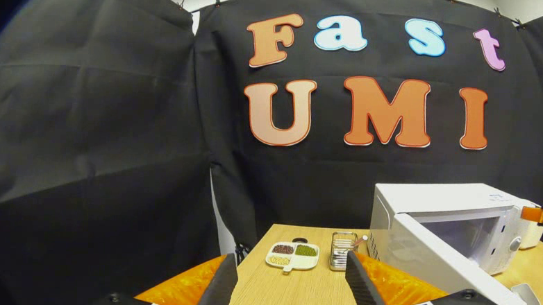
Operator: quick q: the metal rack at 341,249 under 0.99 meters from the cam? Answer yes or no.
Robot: yes
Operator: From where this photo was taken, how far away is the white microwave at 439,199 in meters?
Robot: 0.409 meters
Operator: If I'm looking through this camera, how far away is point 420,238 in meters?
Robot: 0.271 meters
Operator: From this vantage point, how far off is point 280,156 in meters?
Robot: 0.962 meters
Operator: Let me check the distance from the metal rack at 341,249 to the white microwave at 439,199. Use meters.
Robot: 0.328 meters
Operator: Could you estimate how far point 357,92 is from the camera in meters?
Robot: 0.823 meters
